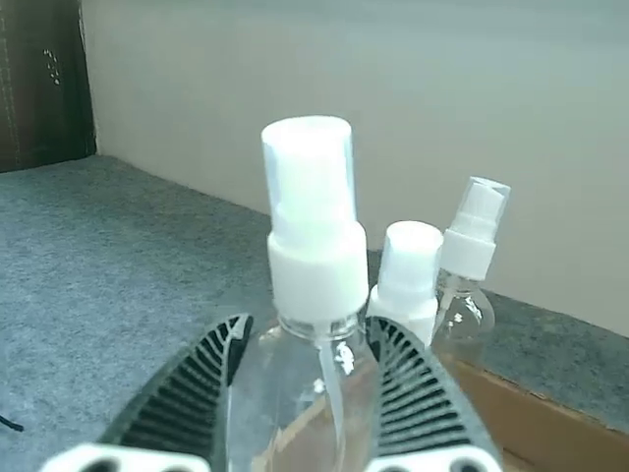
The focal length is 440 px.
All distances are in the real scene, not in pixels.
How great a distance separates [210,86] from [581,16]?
354 mm

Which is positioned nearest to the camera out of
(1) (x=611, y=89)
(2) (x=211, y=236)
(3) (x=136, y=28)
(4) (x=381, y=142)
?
(1) (x=611, y=89)

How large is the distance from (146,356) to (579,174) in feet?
1.053

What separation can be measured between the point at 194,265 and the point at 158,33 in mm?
291

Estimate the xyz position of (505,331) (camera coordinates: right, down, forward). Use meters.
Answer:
(0.135, 0.072, 0.334)

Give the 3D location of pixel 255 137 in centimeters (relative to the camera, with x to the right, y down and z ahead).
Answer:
(-7.6, -10.7, 47.6)

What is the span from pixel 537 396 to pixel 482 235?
0.097 m

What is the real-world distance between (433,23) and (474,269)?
24.1cm

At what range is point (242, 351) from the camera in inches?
4.40

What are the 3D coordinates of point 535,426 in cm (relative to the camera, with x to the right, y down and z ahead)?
(10.3, 9.3, 21.9)

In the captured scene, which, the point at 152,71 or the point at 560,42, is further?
the point at 152,71

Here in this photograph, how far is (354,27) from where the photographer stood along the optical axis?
378 millimetres

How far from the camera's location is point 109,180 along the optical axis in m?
0.554

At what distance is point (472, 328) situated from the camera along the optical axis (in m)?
0.193

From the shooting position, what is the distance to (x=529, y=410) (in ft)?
0.718

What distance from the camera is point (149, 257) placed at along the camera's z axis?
39.2cm

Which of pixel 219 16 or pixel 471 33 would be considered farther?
pixel 219 16

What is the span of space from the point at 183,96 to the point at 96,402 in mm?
374

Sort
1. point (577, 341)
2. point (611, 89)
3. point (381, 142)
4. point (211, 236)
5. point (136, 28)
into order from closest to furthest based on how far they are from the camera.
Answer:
point (611, 89) < point (577, 341) < point (381, 142) < point (211, 236) < point (136, 28)

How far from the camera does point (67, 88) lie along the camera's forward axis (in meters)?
0.584

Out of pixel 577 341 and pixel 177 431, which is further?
pixel 577 341

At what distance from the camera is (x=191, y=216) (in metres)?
0.477

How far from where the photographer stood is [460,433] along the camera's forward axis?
3.17 inches
